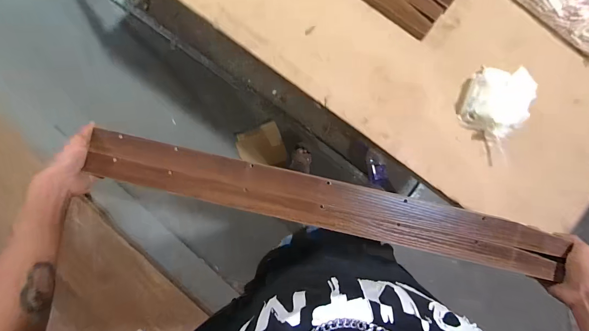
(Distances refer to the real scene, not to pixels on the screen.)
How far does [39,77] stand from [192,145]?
3.010 feet

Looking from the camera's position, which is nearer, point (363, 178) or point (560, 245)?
point (560, 245)

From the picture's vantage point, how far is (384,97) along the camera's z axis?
66.8 centimetres

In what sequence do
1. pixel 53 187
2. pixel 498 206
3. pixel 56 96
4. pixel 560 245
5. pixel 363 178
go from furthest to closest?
pixel 56 96
pixel 363 178
pixel 498 206
pixel 560 245
pixel 53 187

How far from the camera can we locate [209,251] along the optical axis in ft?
4.963

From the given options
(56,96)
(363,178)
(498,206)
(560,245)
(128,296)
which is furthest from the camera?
(56,96)

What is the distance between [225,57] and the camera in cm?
154.9

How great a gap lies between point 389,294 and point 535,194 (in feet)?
1.834

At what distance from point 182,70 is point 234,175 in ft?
4.170

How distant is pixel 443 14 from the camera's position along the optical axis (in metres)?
0.660

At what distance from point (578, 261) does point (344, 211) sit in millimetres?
375

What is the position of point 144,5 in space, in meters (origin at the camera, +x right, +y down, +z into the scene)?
(-0.828, -0.884, 1.640)

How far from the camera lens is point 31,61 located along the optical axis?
5.193 ft

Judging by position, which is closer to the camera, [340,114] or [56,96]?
[340,114]

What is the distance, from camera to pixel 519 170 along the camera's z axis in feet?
2.139

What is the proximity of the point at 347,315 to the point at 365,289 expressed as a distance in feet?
0.219

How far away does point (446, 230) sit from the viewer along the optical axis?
0.485 metres

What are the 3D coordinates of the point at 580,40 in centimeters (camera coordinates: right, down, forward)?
(61.7, -27.0, 64.0)

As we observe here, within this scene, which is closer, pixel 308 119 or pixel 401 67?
pixel 401 67

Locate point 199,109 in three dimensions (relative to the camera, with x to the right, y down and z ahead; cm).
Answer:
(-51.4, -30.1, 160.6)

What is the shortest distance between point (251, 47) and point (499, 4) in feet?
1.854

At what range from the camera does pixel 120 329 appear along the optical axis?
1.139 m

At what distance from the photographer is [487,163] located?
65.0cm
